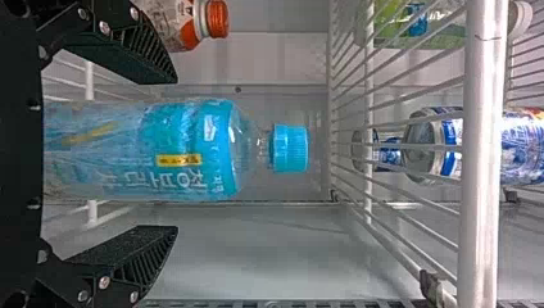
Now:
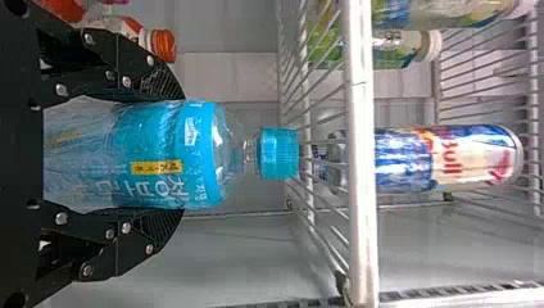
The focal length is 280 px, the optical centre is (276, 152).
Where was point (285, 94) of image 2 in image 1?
[336, 77]
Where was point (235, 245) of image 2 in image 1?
[284, 234]
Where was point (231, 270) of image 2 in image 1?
[287, 259]
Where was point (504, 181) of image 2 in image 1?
out of view
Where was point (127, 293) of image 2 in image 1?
[180, 276]
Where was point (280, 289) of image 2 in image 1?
[348, 285]
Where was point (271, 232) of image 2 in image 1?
[319, 223]
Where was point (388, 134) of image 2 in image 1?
hidden
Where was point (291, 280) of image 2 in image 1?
[359, 276]
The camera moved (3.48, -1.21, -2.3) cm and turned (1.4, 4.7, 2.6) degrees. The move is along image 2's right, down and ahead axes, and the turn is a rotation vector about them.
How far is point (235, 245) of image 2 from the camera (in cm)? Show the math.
Same point in image 1: (284, 234)
Lens distortion: small
Corrected for the turn = (284, 234) rotated by (-1.4, -4.7, -2.6) degrees = (265, 242)
Shift in x = 265 - 235 = 30 px
Pixels from centre = 265 - 276 = -11 px
Depth = (focal length * move right - pixels from centre * move ahead) / shift = (280 * 3.48 - (-11) * (-2.3)) / 30 = (974.4 - 25.3) / 30 = 949.1 / 30 = 31.6 cm
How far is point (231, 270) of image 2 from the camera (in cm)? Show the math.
Same point in image 1: (287, 259)
Lens distortion: small
Corrected for the turn = (287, 259) rotated by (-1.4, -4.7, -2.6) degrees = (269, 267)
Shift in x = 269 - 231 = 38 px
Pixels from centre = 269 - 276 = -7 px
Depth = (focal length * move right - pixels from centre * move ahead) / shift = (280 * 3.48 - (-7) * (-2.3)) / 38 = (974.4 - 16.1) / 38 = 958.3 / 38 = 25.2 cm
